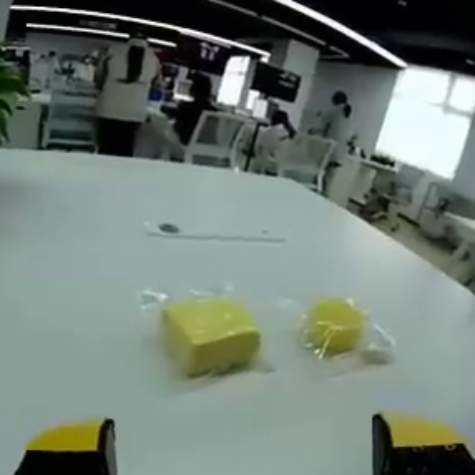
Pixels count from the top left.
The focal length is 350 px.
Scanning the image column by column from right to left, which do you reach first, the wrapped block at [334, 324] or the square block at [211, 332]?
Answer: the wrapped block
A tray lid slides in from the camera's right side. Which is hidden last: the wrapped block at [334, 324] or the square block at [211, 332]?
Answer: the square block
